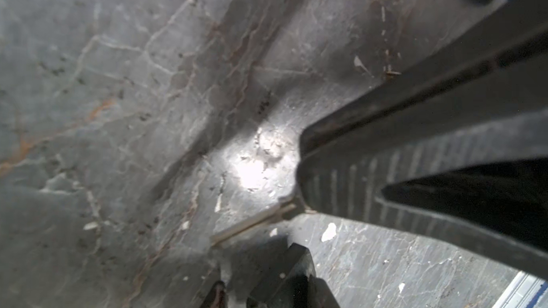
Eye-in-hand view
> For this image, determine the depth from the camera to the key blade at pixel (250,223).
Depth: 10 centimeters.
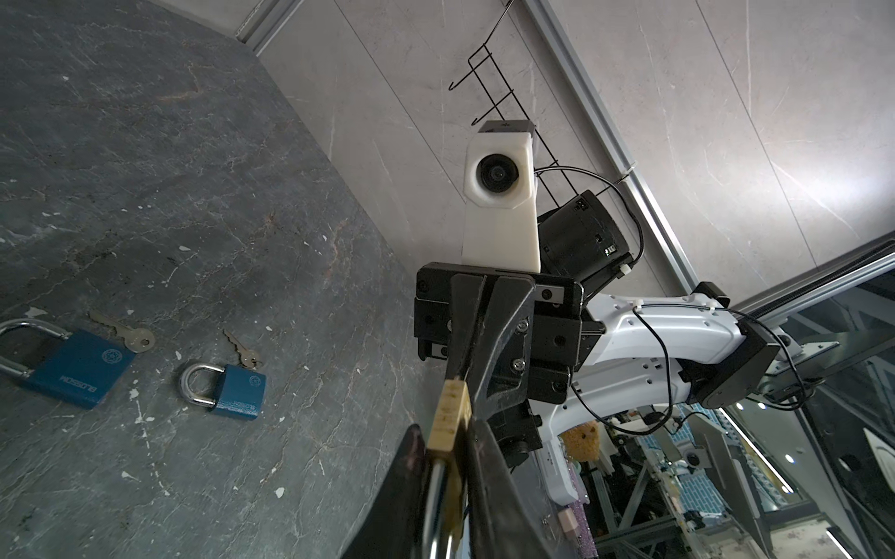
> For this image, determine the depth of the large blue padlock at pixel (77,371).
Depth: 19 centimeters.
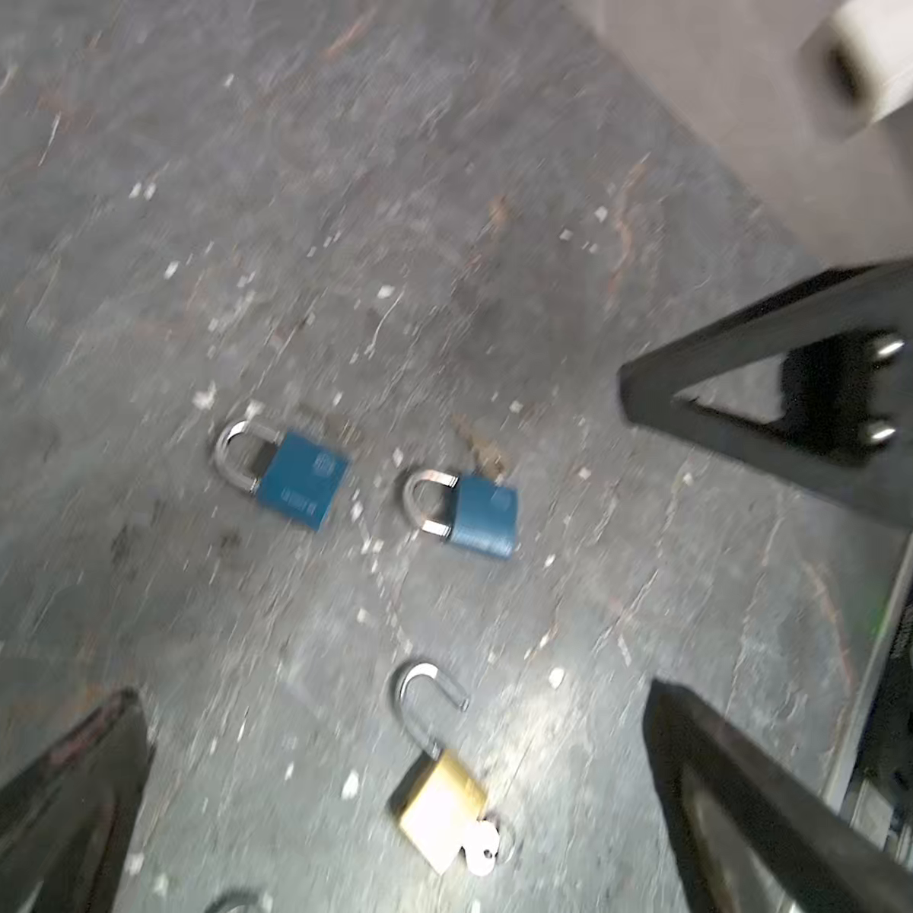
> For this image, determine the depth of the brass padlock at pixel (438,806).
Depth: 22 centimeters.
